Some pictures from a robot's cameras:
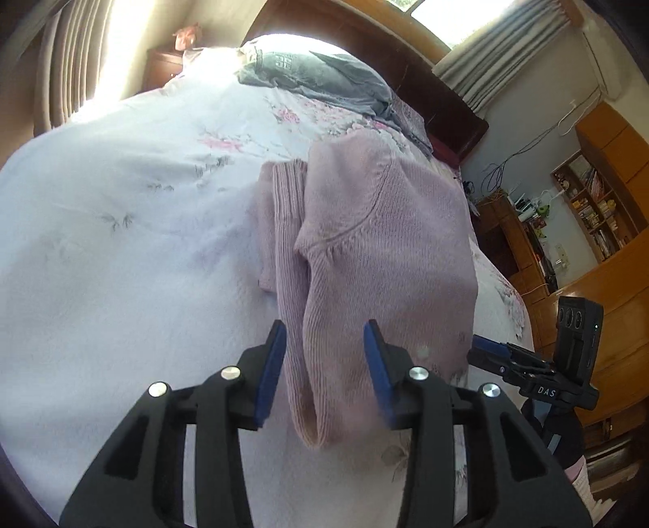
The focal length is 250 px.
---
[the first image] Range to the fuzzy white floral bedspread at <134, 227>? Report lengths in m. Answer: ~0.182 meters
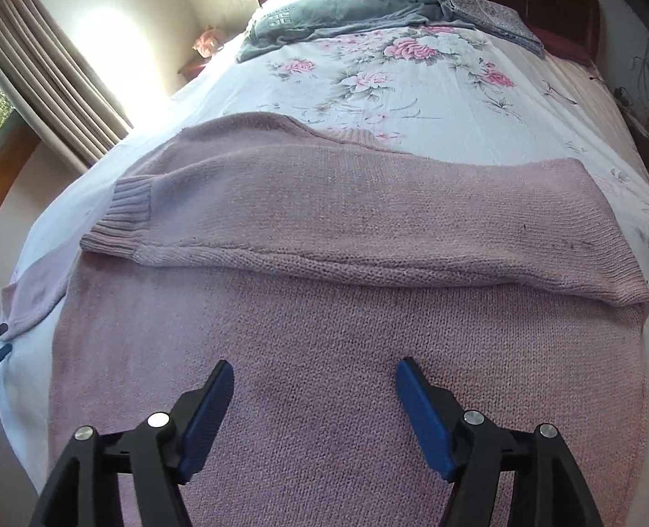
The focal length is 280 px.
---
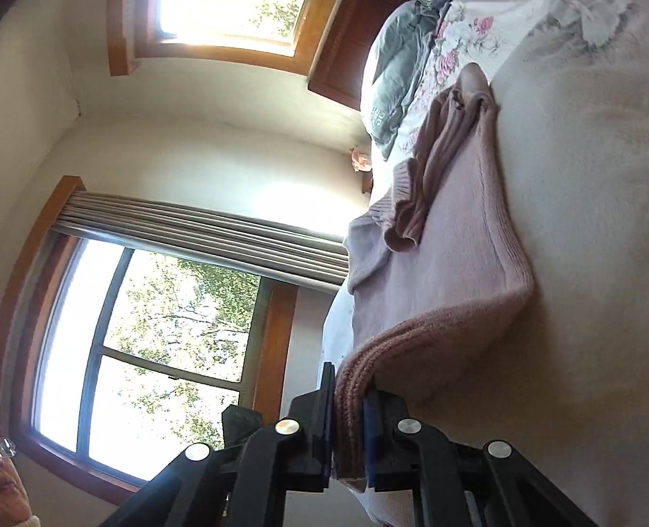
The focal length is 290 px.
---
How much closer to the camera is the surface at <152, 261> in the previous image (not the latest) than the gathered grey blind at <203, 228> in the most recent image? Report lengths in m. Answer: 1.337 meters
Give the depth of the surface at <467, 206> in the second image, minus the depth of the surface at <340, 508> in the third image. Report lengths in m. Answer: -0.931 meters
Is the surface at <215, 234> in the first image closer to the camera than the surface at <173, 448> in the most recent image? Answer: Yes
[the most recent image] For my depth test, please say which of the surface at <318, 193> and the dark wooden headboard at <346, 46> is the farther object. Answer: The surface at <318, 193>
